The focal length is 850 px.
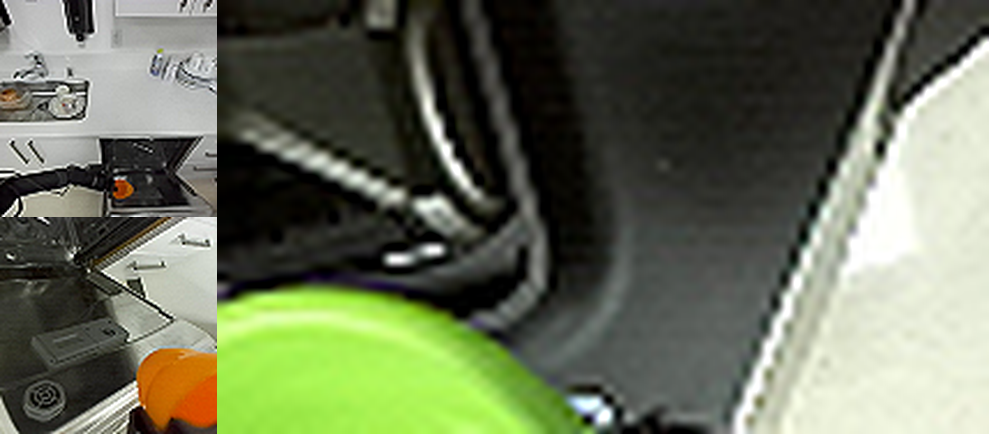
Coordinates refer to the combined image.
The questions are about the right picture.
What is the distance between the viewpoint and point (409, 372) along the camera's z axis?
153 millimetres

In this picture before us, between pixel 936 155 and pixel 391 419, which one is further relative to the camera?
pixel 936 155

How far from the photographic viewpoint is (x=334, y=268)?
1.469ft

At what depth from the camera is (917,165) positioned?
0.686m

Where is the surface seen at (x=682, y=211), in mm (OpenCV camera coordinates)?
(36, -2, 406)

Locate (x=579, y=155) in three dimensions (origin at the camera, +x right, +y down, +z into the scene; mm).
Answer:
(-12, -29, 418)

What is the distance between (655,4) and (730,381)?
7.06 inches

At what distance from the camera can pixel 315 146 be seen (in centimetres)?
31.0

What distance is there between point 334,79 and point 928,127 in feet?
1.624

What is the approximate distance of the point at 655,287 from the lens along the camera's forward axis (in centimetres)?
41.0

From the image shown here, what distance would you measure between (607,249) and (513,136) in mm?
71

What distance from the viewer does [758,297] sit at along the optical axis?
0.398 m

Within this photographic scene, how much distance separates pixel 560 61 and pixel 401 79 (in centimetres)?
9.0

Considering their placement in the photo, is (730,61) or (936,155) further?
(936,155)

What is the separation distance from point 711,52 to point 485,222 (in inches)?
5.07

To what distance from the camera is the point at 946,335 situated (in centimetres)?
69.7

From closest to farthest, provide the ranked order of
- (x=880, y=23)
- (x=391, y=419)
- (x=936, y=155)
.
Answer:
(x=391, y=419)
(x=880, y=23)
(x=936, y=155)

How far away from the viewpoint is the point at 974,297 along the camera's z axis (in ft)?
2.261

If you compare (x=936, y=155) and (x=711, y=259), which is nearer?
(x=711, y=259)

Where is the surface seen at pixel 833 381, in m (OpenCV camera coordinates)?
(0.190, 0.139, 0.722)

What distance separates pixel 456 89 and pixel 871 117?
0.186m

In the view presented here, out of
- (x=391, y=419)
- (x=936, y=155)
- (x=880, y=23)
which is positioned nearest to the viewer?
(x=391, y=419)

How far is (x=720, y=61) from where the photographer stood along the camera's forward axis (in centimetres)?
40.4
